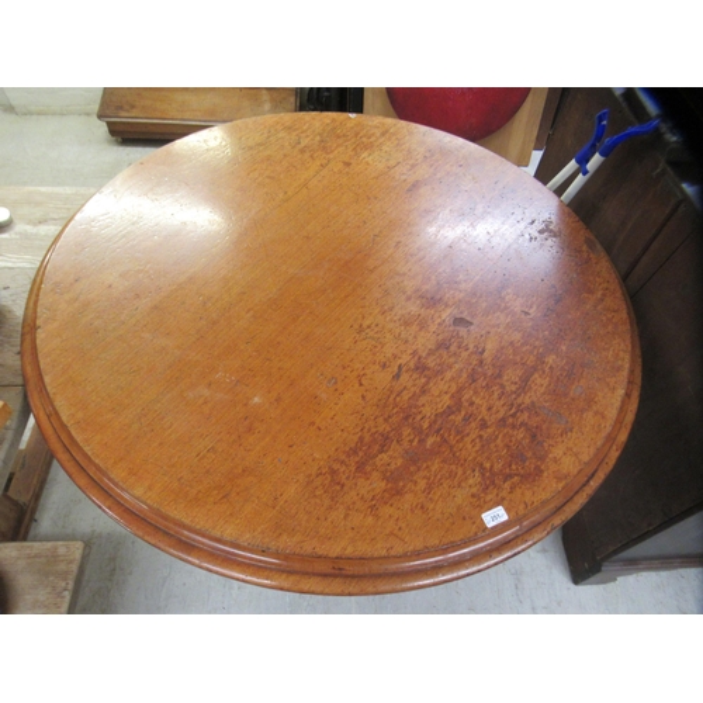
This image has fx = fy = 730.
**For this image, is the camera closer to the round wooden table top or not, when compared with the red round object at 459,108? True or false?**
True

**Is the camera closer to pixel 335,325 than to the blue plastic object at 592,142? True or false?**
True

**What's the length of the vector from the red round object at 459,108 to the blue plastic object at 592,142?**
Roughly 0.8 m.

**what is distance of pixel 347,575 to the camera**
I'd estimate 1.0 m.

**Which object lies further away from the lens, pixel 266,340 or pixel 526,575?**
Pixel 526,575 is more distant.

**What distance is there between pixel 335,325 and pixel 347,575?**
approx 0.4 m

